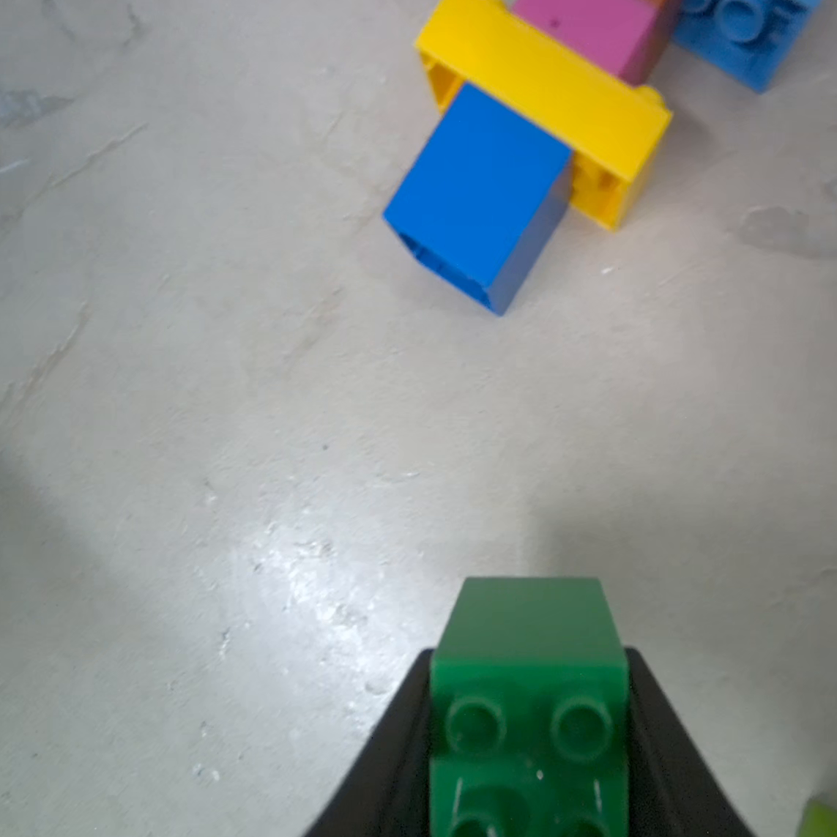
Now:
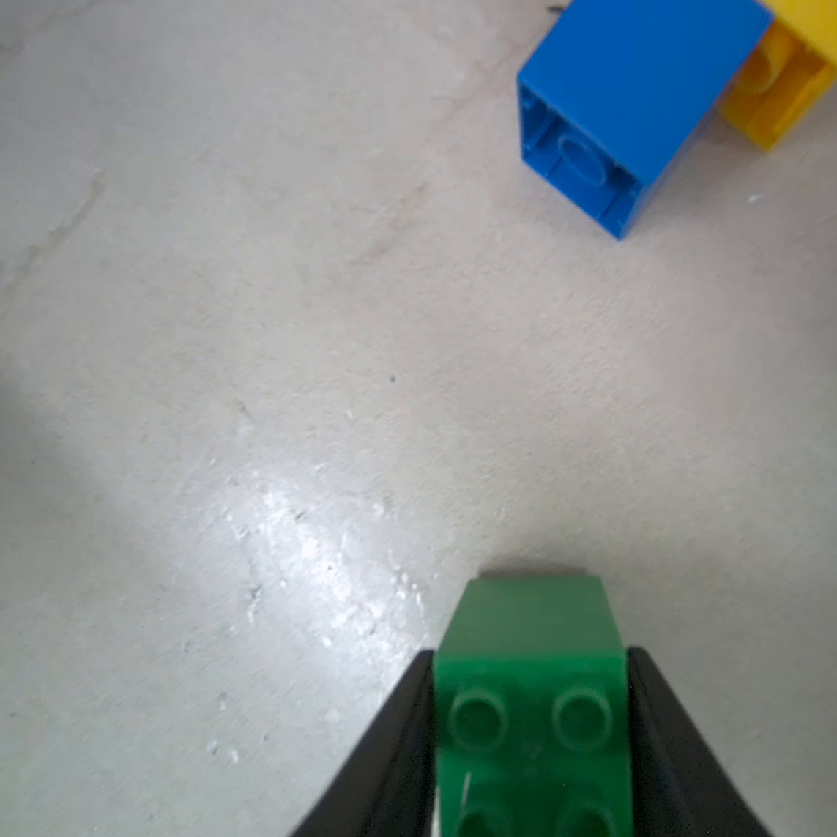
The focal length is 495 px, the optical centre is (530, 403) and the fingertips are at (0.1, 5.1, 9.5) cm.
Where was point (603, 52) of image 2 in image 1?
[444, 192]
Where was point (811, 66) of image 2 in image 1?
[613, 178]
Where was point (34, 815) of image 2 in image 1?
out of view
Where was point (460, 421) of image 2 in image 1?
[383, 476]
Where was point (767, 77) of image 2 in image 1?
[592, 182]
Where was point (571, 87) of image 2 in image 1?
[426, 222]
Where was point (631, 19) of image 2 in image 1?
[464, 165]
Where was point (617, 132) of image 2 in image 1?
[463, 250]
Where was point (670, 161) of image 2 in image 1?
[505, 265]
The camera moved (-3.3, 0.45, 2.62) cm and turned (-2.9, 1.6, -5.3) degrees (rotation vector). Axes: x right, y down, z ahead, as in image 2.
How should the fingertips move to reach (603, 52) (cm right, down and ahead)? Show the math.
Match in image 1: (444, 192)
Lens distortion: small
Without the rotation = (444, 192) rotated by (2.9, -1.6, 5.3) degrees = (449, 153)
Disparity in x = 449 - 603 = -154 px
Pixels from centre = 449 - 530 = -81 px
Depth = (focal length * move right - pixels from centre * move ahead) / disparity = (495 * (-3.3) - (-81) * 2.62) / (-154) = (-1633.5 - (-212.22)) / (-154) = -1421.28 / (-154) = 9.2 cm
Right of the camera: about 1.3 cm
Down from the camera: about -6.1 cm
Offset = (right, down, depth) - fingertips = (1.3, -6.1, 9.2) - (0.1, 5.1, 9.5) = (1.2, -11.2, -0.3) cm
Is that point where the fingertips would close? no
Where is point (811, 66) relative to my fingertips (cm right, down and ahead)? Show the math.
Match in image 1: (613, 178)
Lens distortion: small
Without the rotation = (613, 178) rotated by (2.9, -1.6, 5.3) degrees = (623, 157)
Disparity in x = 623 - 811 = -188 px
Pixels from centre = 623 - 530 = 93 px
Depth = (focal length * move right - pixels from centre * move ahead) / disparity = (495 * (-3.3) - 93 * 2.62) / (-188) = (-1633.5 - 243.66) / (-188) = -1877.16 / (-188) = 10.0 cm
Right of the camera: about 5.7 cm
Down from the camera: about -6.3 cm
Offset = (right, down, depth) - fingertips = (5.7, -6.3, 10.0) - (0.1, 5.1, 9.5) = (5.6, -11.4, 0.5) cm
Is that point where the fingertips would close? no
